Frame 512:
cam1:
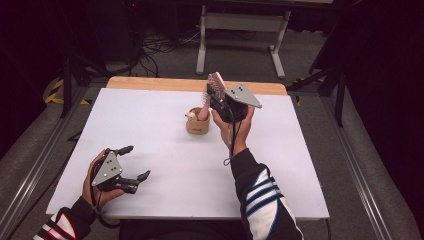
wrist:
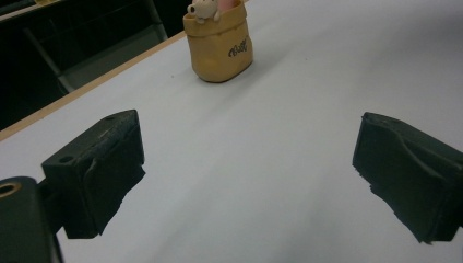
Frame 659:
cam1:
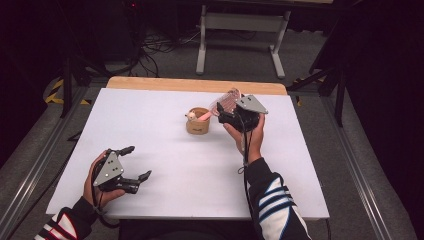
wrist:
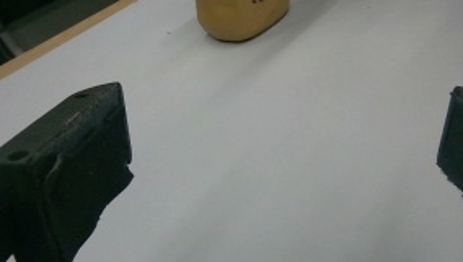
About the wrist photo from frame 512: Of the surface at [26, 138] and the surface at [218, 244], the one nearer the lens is the surface at [218, 244].
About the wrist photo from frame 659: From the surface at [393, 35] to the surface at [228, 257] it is 20 cm.
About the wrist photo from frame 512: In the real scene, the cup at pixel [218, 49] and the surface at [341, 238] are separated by 22 cm, point to point.
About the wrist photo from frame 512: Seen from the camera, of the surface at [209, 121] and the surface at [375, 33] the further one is the surface at [375, 33].
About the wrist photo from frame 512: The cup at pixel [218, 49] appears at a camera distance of 28 cm.
